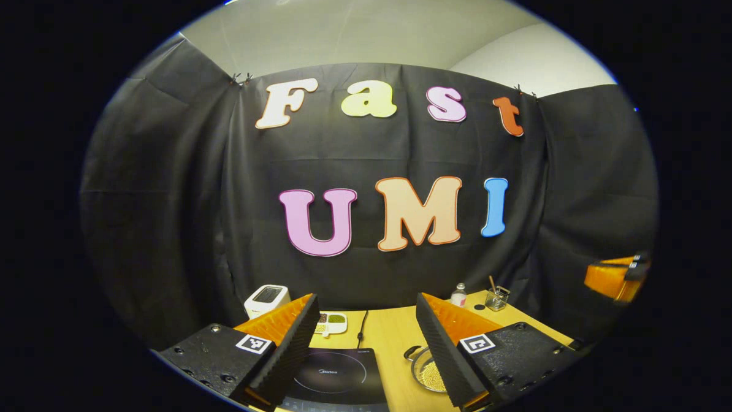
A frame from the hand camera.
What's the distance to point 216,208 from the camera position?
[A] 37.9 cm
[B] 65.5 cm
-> [B] 65.5 cm
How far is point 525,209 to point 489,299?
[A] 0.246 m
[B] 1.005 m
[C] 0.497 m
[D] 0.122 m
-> [C] 0.497 m
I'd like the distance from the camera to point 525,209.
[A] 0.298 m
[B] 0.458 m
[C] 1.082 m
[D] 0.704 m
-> [D] 0.704 m
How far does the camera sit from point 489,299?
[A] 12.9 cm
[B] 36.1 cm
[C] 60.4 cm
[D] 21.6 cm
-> [C] 60.4 cm
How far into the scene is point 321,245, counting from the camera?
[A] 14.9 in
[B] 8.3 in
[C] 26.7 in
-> [C] 26.7 in
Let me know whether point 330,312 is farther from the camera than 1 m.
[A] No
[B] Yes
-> [A] No
